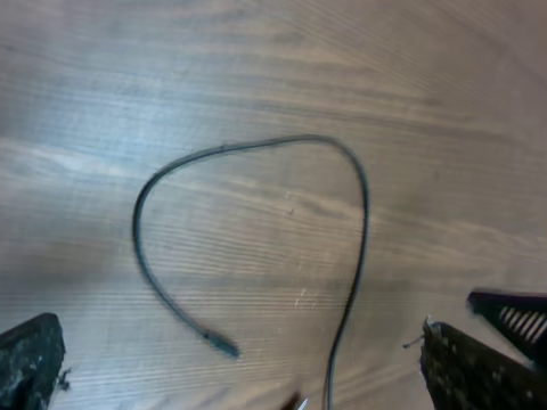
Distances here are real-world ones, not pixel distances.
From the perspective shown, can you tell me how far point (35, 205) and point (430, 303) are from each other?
406 mm

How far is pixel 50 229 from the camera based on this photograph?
0.207m

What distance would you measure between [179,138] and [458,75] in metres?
0.326

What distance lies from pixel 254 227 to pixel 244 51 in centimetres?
12.9

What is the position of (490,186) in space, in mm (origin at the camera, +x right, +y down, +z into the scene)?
(268, -23, 476)

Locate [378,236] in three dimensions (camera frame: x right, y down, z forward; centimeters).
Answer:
(10.2, 3.1, 37.0)

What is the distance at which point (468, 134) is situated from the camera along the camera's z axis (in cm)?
43.6

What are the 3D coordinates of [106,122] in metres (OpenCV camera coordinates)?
(-0.101, -0.050, 0.217)

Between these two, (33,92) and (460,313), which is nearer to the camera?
(33,92)

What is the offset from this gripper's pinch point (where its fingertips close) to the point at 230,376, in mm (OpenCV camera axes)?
(-26, 102, 196)

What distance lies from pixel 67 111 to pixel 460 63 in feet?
1.290

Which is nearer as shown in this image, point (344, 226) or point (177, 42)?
point (177, 42)

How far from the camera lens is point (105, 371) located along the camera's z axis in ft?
0.768

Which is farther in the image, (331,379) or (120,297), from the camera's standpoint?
(331,379)

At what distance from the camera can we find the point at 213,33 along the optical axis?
0.819ft

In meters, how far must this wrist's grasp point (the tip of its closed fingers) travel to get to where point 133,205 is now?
0.164

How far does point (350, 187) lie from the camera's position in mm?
339

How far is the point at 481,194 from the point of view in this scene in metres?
0.466

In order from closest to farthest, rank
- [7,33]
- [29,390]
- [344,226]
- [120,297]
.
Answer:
[29,390] → [7,33] → [120,297] → [344,226]

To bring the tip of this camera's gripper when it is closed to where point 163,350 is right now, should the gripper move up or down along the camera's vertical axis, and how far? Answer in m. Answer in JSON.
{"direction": "down", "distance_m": 0.069}

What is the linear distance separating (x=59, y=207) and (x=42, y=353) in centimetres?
14.9

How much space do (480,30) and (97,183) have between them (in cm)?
43.5

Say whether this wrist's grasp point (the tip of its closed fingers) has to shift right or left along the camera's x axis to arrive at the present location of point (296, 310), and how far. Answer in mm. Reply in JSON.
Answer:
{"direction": "right", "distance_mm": 27}

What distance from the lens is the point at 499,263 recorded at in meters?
0.514

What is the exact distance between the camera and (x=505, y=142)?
0.484 metres

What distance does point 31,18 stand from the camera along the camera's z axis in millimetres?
190

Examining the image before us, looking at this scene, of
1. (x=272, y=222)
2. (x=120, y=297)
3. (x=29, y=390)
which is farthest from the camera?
(x=272, y=222)
